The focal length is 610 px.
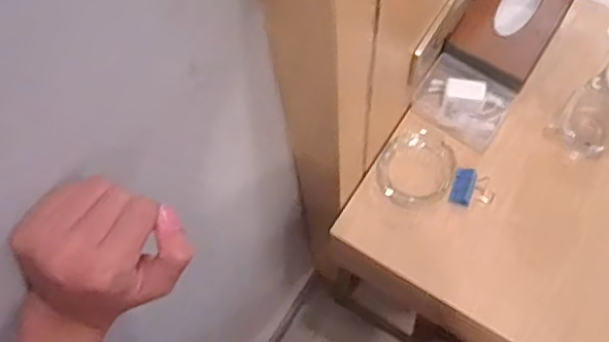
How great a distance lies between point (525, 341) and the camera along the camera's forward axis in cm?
75.0

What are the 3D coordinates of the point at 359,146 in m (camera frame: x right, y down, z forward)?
(0.068, -0.030, 0.739)

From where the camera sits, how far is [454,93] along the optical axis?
84.2 cm

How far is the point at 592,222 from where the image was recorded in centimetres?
79.3

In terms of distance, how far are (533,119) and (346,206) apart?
0.990ft

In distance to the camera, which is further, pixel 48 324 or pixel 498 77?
pixel 498 77

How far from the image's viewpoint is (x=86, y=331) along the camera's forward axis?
389 mm

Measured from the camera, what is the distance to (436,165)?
82.9 cm

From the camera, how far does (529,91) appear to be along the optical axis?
88.3 centimetres

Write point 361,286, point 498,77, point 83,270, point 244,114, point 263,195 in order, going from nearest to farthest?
point 83,270 < point 244,114 < point 263,195 < point 498,77 < point 361,286

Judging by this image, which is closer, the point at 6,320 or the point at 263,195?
the point at 6,320

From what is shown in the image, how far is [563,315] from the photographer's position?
761mm

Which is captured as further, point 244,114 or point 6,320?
point 244,114

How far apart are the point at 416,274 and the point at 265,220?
0.214 meters

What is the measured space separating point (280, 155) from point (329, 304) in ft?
2.459

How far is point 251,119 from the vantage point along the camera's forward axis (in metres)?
0.571

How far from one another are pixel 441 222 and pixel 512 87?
0.217m

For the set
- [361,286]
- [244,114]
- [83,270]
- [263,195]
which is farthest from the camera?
[361,286]

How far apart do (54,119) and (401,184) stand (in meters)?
0.543

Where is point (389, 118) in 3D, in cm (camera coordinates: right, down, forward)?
(11.5, -7.1, 81.4)

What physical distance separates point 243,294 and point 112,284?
22.86 inches

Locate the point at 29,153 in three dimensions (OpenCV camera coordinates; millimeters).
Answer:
(-158, -10, 363)

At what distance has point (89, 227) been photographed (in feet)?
1.152
